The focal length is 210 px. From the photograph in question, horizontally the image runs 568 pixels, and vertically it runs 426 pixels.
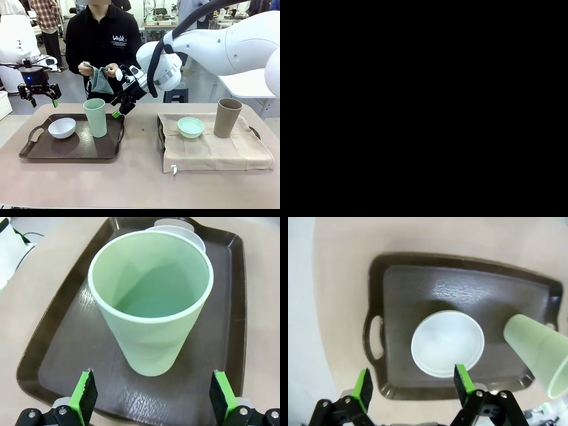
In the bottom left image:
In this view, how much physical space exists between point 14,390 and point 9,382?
0.056 feet

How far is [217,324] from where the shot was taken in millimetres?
298

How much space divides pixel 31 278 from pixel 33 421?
0.362 meters

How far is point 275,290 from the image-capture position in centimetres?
33.0

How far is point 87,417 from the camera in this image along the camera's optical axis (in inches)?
4.44

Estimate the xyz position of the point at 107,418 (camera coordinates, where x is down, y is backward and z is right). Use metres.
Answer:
(0.118, -0.238, -0.040)

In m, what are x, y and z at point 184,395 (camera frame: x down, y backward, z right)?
(0.093, -0.249, 0.054)

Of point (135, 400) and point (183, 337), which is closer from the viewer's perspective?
point (183, 337)

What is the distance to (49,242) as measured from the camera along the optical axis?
43.5 cm

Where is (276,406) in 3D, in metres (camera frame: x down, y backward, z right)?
(0.118, -0.229, 0.183)

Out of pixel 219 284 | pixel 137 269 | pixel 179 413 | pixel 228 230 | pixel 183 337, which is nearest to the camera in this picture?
pixel 183 337

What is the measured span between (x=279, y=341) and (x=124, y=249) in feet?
0.881

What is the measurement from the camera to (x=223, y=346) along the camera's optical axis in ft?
0.918

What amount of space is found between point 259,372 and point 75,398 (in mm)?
253

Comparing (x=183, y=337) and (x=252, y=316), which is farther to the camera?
(x=252, y=316)

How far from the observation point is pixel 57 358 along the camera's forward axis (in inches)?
11.19

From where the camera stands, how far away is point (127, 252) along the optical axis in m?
0.173

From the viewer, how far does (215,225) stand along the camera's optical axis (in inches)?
17.15

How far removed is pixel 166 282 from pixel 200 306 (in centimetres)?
8.3

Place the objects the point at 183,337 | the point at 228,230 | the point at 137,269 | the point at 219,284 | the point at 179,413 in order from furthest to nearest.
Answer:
the point at 228,230, the point at 219,284, the point at 179,413, the point at 137,269, the point at 183,337

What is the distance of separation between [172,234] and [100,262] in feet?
0.202

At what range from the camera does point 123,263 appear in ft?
0.589

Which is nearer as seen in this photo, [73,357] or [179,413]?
[179,413]
